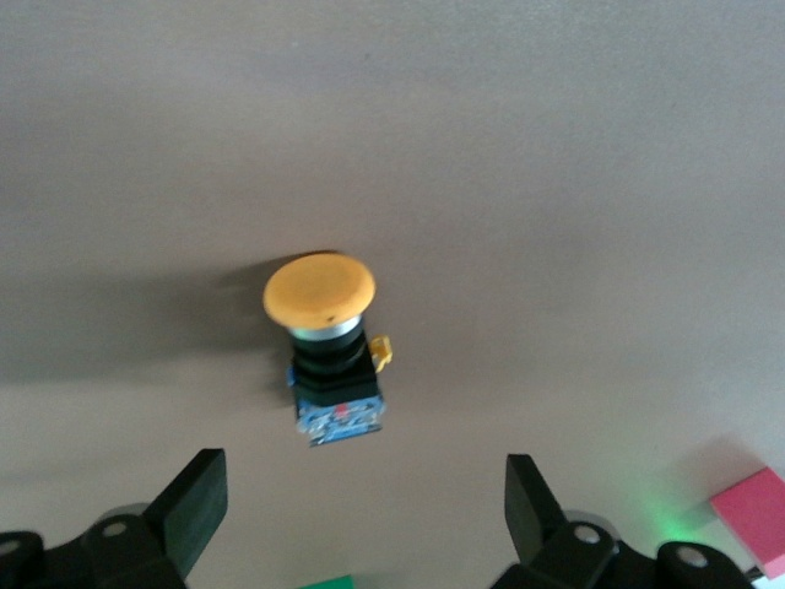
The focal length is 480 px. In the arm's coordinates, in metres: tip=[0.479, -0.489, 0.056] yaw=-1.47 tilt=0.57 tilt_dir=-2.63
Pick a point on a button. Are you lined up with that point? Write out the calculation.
Button: at (320, 295)
Where the gripper would land: (348, 404)
Offset right in the image: about -0.005 m
Offset up in the image: about 0.052 m
Image right, in the arm's axes = (cos(yaw), sin(yaw)) = (cos(-1.47), sin(-1.47)) = (0.101, -0.995)
Image up, in the arm's axes = (-sin(yaw), cos(yaw)) = (0.995, 0.101)
Move = offset right * image right + offset up * image up = -0.005 * (0.101, -0.995) + 0.052 * (0.995, 0.101) = (0.051, 0.010) m
Target = tip + move = (0.479, -0.489) + (0.051, 0.010) = (0.530, -0.479) m
Length of the move = sqrt(0.051^2 + 0.010^2) = 0.052 m
Lined up (within 0.02 m)? 0.052 >= 0.02, so no
